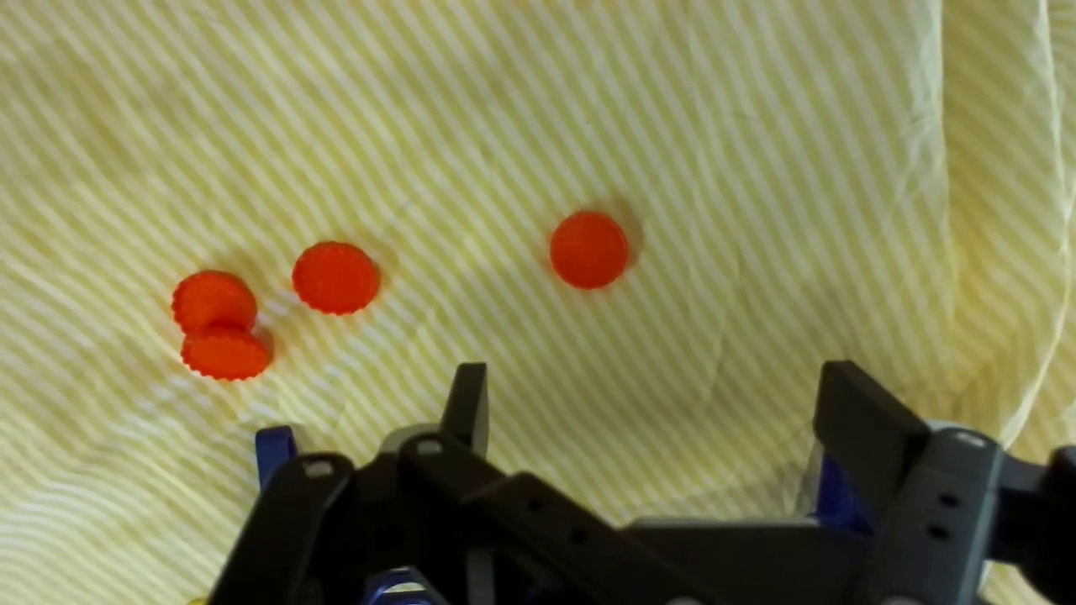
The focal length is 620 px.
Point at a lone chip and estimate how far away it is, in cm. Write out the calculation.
Pixel: (589, 249)
Endpoints: (550, 250), (630, 250)
Apparent span = 630 - 550 = 80 px
Real span ≈ 3.2 cm
Distance = focal length × real span / apparent span = 620 × 3.2 / 80 = 24.8 cm
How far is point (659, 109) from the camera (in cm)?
23.2
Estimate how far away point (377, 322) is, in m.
0.258
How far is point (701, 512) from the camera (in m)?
0.291
